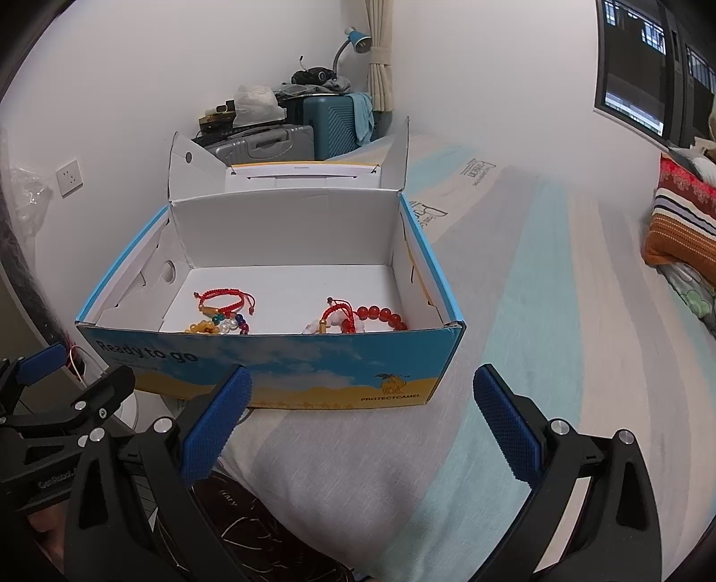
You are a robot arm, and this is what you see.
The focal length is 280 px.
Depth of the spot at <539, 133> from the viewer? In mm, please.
868 millimeters
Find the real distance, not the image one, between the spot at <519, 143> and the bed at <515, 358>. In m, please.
1.105 meters
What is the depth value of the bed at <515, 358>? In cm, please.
28.8 centimeters
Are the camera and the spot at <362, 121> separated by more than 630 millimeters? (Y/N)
Y
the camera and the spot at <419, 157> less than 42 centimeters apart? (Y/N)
N
